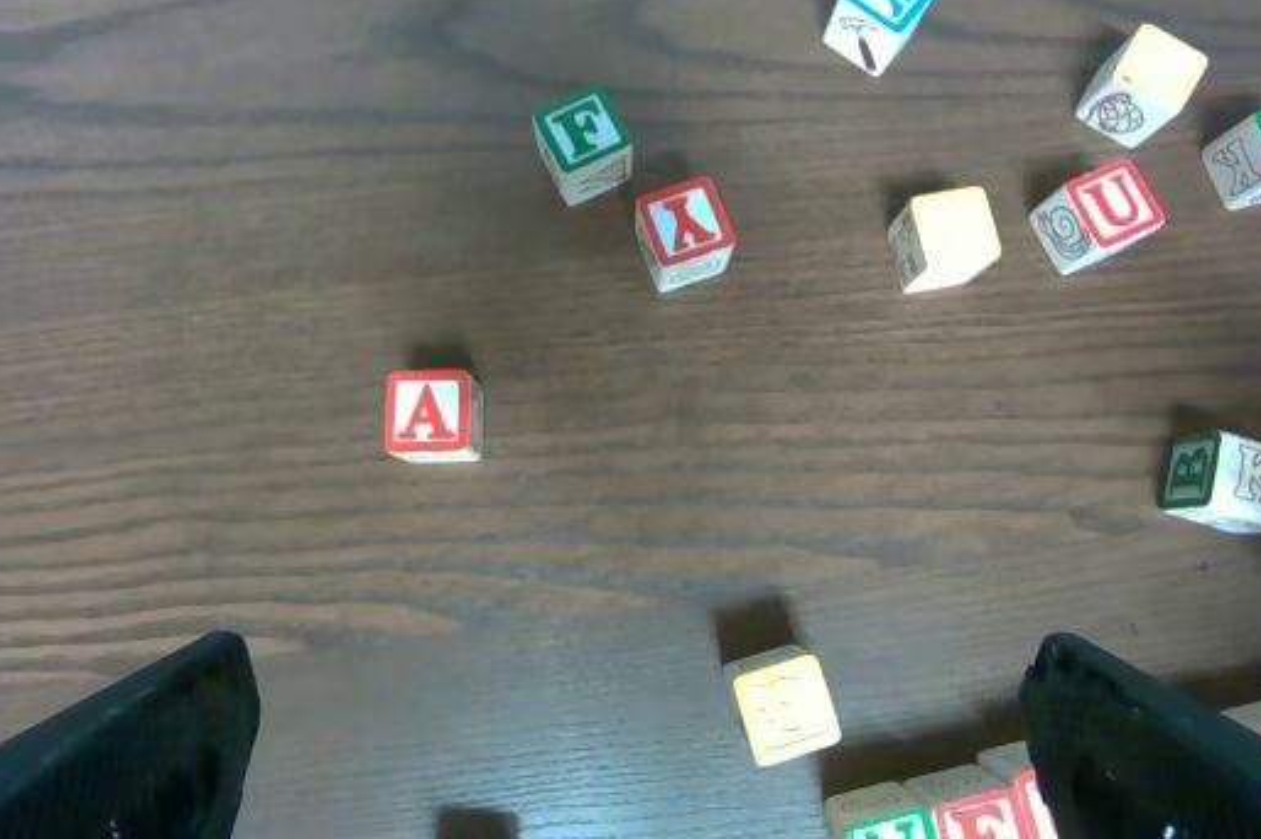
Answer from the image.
- Which direction, right or left, would the green-lettered cube located at (582, 131) need to go to end up on the other side of the yellow cube located at (778, 678) as seen by the camera?
- right
- If the photo were cut vertically halfway between the green-lettered cube located at (582, 131) and the yellow cube located at (778, 678), would the green-lettered cube located at (582, 131) be on the right or left piece?
- left
- Sorting by position in the frame with the highest in the image listed first, which of the yellow cube located at (778, 678) or the green-lettered cube located at (582, 131) comes first?
- the green-lettered cube
